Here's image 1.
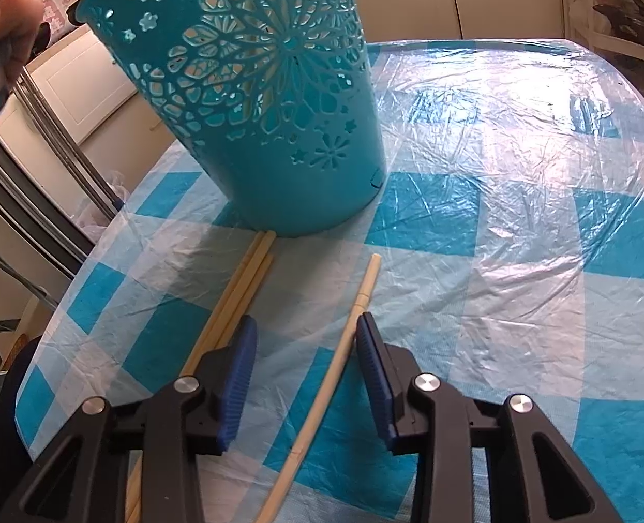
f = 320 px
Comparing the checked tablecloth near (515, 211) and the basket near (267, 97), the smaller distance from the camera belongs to the basket.
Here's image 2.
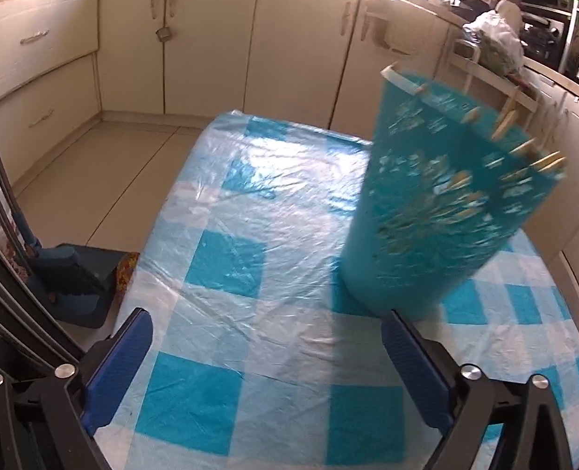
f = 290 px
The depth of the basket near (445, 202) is 13.1 centimeters.
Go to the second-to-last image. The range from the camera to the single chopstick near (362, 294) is 14.5 centimeters.
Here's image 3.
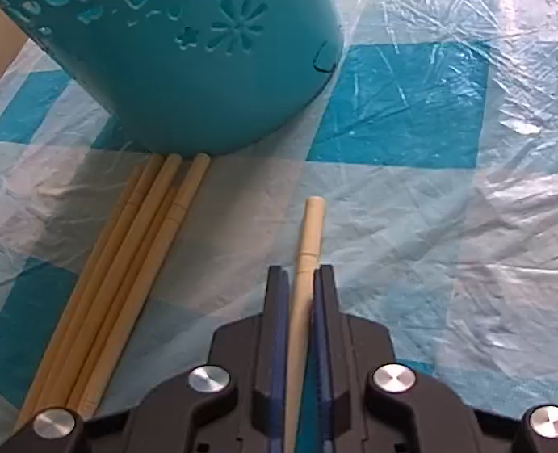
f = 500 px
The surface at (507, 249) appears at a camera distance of 12.1 centimeters.
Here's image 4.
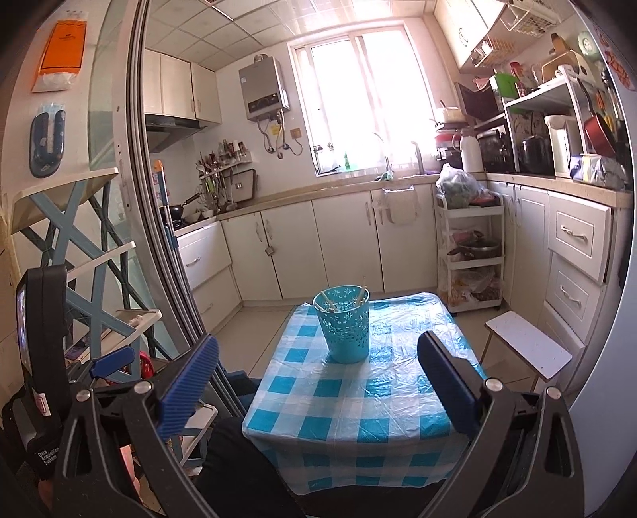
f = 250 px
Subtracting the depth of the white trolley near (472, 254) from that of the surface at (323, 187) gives 77.5 centimeters.
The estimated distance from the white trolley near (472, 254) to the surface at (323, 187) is 125.0 centimeters.
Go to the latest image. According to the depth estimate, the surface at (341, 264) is 161.8 centimeters from the camera.
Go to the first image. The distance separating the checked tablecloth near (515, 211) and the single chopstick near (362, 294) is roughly 9.3 centimeters.
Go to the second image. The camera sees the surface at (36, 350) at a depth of 27.0 centimeters.
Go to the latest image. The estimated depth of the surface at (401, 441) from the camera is 33.3 centimeters.
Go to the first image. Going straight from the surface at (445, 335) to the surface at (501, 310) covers 2.7 centimeters.
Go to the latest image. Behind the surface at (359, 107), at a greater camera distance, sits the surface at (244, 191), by 30.0 centimeters.
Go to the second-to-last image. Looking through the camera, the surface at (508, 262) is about 11.9 centimeters away.
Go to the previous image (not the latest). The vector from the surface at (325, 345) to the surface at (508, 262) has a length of 5.8 centimeters.
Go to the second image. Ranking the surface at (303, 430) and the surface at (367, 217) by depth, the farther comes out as the surface at (367, 217).
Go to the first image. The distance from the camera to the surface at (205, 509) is 10.0 centimeters.
